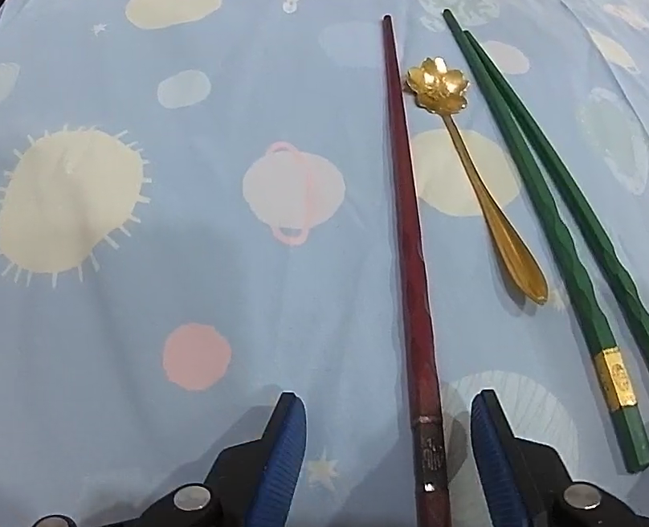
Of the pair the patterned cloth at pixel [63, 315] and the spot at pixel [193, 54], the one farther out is the spot at pixel [193, 54].
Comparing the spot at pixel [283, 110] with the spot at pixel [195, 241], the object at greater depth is the spot at pixel [283, 110].
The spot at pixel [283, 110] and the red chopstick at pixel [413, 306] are 0.095 meters apart.
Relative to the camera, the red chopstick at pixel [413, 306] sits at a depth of 0.142 meters.
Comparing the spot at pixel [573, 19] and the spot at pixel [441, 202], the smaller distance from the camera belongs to the spot at pixel [441, 202].
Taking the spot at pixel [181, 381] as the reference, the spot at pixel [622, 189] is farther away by 0.051 meters.
